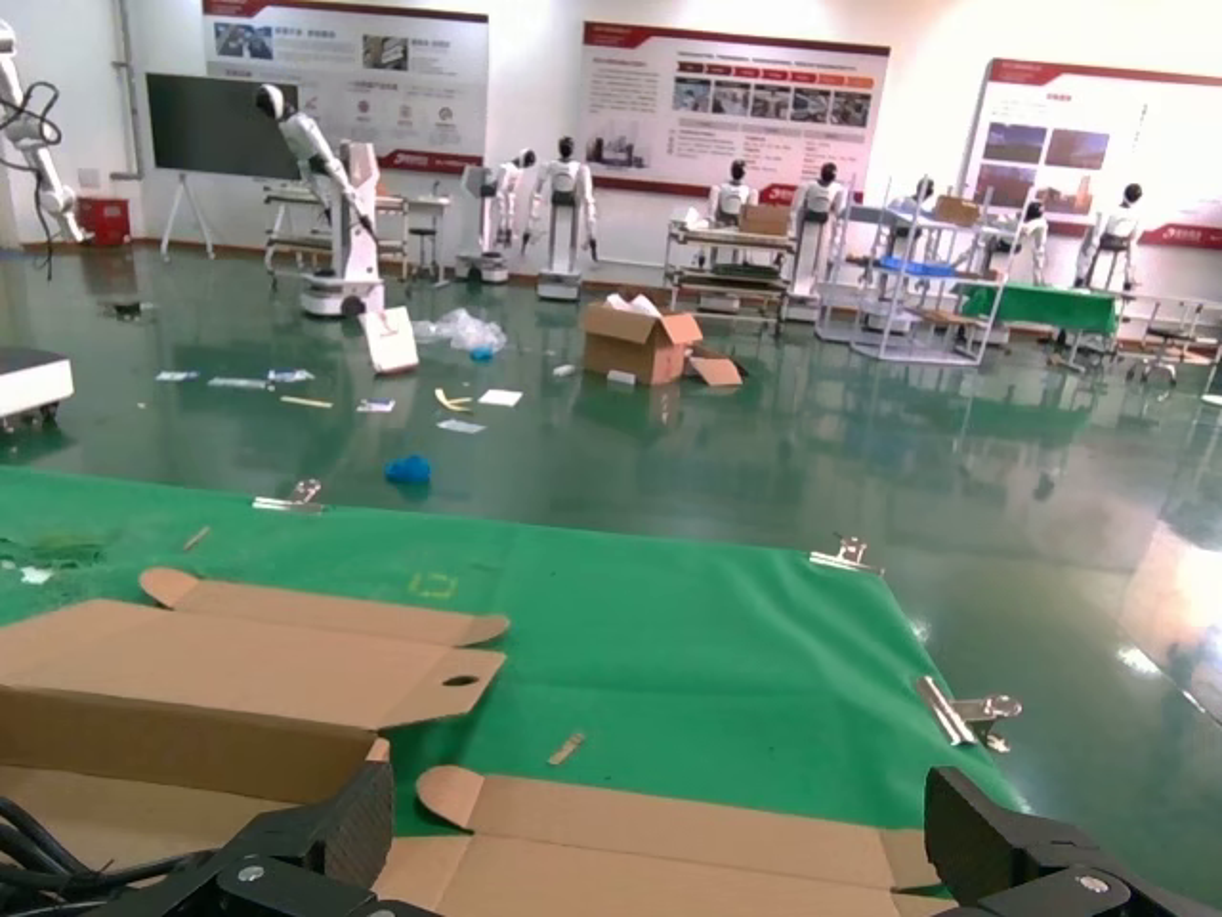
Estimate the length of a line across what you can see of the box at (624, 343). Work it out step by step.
Actual size ~ 60.1 cm
Edges: (584, 339), (685, 351)
Size in pixels = sqrt((685 - 584)**2 + (351 - 339)**2) = 102 px
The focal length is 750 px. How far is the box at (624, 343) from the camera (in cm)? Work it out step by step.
Distance = focal length * actual size / size in pixels = 750 * 60.1 / 102 = 441.9 cm
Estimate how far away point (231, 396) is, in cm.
346.5
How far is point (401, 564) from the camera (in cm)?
70.5
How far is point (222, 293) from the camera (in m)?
5.746
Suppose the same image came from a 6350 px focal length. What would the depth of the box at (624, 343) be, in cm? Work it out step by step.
Distance = focal length * actual size / size in pixels = 6350 * 60.1 / 102 = 3741.5 cm
